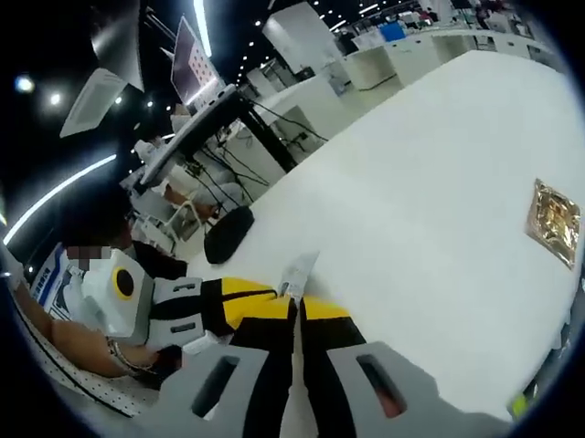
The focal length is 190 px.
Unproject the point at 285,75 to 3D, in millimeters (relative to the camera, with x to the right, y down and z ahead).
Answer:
(-270, -3680, 4119)

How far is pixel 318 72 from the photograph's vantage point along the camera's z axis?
11.584ft

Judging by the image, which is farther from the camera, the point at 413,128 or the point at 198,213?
the point at 198,213

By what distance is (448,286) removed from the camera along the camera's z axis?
89 millimetres

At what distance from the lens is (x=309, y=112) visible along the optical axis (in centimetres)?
162.9

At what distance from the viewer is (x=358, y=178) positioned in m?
0.212

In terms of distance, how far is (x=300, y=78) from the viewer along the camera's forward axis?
151.79 inches

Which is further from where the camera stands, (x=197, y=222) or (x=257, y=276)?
(x=197, y=222)

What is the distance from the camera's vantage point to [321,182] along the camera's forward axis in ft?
0.820

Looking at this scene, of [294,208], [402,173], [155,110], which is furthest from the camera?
[155,110]

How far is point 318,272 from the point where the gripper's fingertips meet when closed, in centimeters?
3.6

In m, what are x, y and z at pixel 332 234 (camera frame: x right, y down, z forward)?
(0.035, 0.018, 0.183)

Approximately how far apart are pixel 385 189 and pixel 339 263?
0.286 feet

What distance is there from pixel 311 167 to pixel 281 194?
6.4cm

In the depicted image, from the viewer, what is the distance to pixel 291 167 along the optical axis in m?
0.702

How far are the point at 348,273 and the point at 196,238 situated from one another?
1.439 metres

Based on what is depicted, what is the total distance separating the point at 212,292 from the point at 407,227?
0.175 meters

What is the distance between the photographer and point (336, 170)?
249 millimetres

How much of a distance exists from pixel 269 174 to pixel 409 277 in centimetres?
171.7

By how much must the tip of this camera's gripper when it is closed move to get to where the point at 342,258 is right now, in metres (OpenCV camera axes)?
(0.028, -0.018, 0.030)

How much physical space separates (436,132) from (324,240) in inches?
7.70

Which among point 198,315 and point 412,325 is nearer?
point 412,325

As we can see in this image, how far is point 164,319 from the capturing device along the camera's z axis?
12.6 centimetres

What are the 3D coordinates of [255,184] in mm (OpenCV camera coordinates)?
(-357, -268, 1674)

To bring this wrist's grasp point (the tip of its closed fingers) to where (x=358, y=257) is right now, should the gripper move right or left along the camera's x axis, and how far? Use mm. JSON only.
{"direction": "right", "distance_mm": 40}

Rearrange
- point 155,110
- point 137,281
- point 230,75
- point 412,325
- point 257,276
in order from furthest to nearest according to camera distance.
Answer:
point 230,75, point 155,110, point 257,276, point 137,281, point 412,325

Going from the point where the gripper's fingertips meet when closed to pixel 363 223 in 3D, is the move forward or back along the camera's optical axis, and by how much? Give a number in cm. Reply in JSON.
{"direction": "forward", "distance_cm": 4.1}
